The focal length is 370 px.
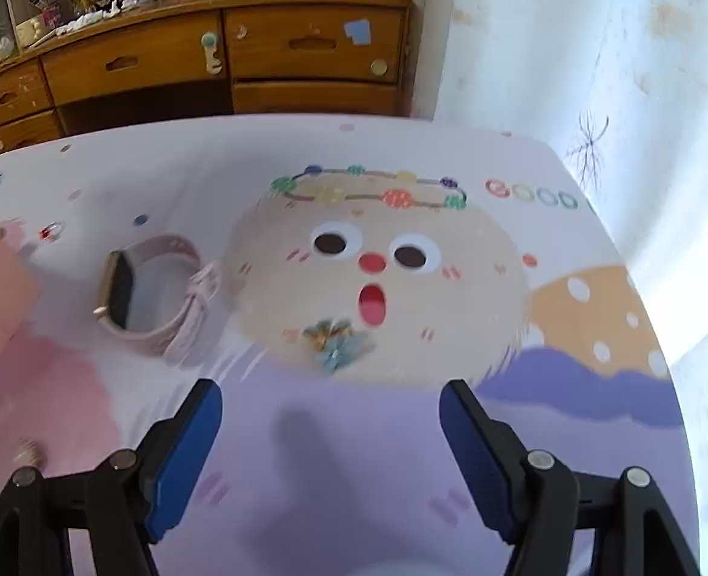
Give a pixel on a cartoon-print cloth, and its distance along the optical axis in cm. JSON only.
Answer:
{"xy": [390, 475], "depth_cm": 13.3}

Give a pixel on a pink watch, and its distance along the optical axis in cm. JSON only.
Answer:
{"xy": [154, 293], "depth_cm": 17.8}

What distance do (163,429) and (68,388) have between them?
110 millimetres

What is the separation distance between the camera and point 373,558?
112 millimetres

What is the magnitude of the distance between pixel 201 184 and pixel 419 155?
0.165 m

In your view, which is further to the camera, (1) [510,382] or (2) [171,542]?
(1) [510,382]

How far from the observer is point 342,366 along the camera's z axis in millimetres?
162

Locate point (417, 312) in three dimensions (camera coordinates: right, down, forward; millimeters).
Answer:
(31, 12, 182)

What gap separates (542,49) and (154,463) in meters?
0.413

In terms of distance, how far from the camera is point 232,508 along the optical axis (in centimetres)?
11.9

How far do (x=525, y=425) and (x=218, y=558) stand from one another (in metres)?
0.140

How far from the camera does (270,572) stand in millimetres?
105

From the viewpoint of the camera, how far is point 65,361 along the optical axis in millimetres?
148

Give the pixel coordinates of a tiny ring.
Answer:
(26, 454)

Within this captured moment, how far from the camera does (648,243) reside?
194 millimetres

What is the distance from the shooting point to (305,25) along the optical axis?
21.57 inches

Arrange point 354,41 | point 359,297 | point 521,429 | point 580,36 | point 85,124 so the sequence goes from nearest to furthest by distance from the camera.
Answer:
1. point 521,429
2. point 359,297
3. point 580,36
4. point 354,41
5. point 85,124

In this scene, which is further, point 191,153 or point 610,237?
point 191,153

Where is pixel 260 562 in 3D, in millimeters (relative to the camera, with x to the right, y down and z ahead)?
(-33, 102, 107)

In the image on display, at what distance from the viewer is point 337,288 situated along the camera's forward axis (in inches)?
7.43
